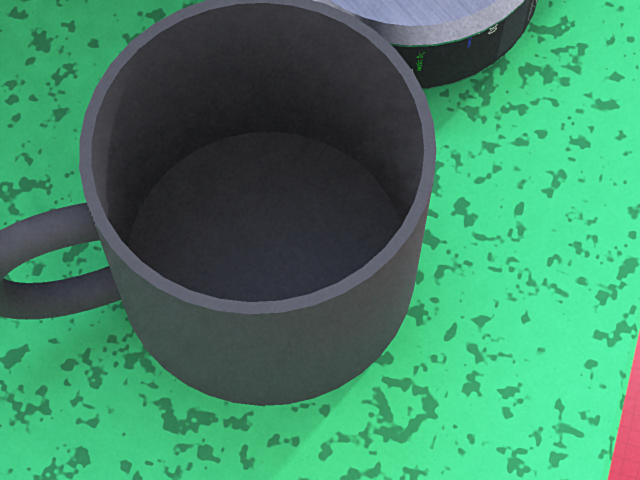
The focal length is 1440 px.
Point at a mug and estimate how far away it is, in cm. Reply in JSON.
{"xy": [246, 199], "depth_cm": 42.6}
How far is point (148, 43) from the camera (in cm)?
36.4
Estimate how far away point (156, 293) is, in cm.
34.2
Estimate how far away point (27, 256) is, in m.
0.354
